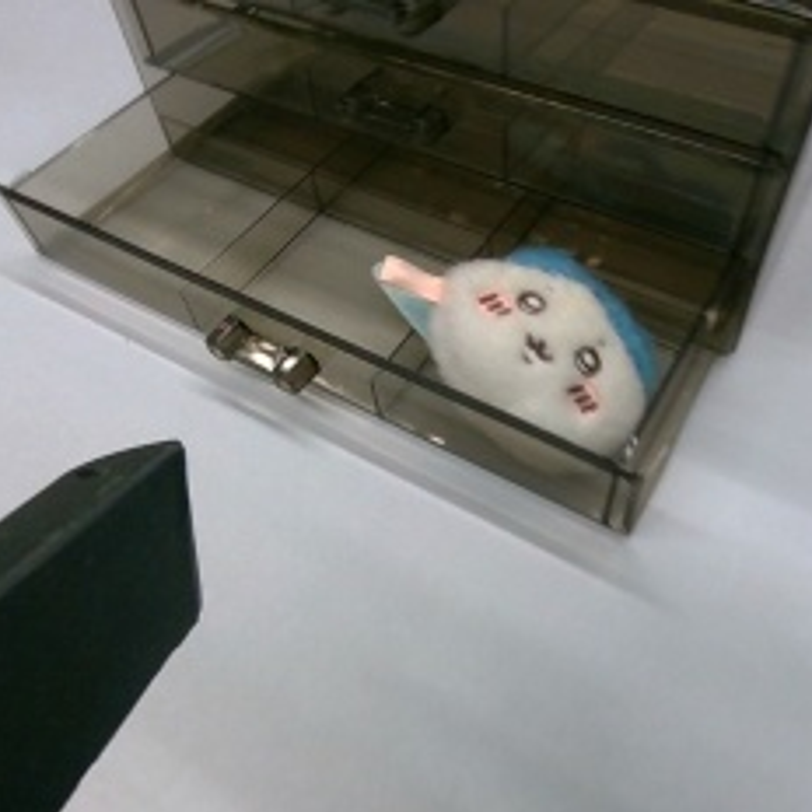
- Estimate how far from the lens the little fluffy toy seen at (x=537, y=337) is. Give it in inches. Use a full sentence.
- In this image, the depth of the little fluffy toy seen at (x=537, y=337) is roughly 7.6 in.
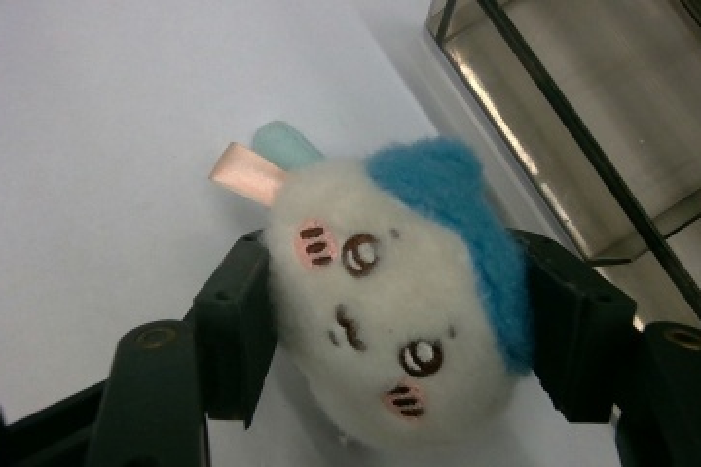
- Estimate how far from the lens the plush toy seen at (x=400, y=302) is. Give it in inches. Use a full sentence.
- In this image, the depth of the plush toy seen at (x=400, y=302) is roughly 2.5 in.
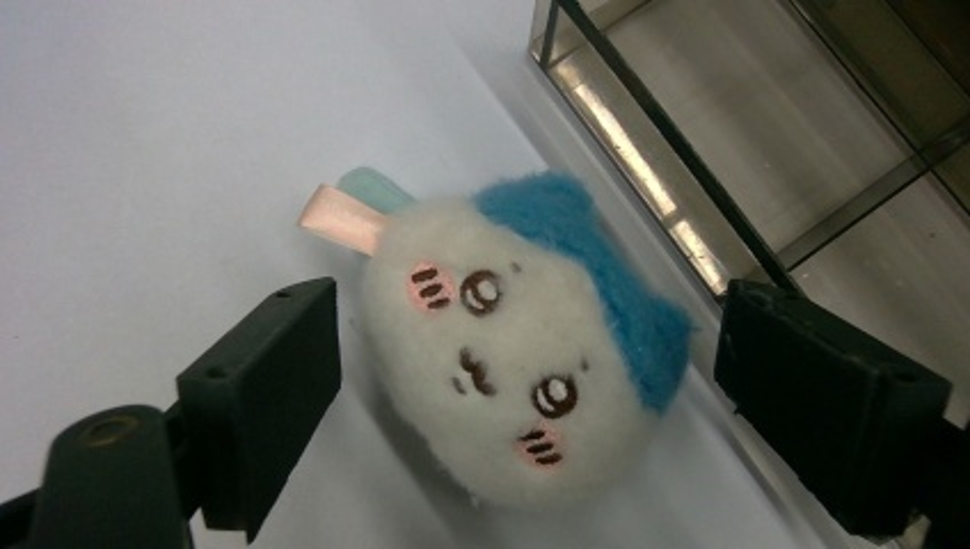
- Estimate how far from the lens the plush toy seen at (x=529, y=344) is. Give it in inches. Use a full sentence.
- In this image, the depth of the plush toy seen at (x=529, y=344) is roughly 3.2 in.
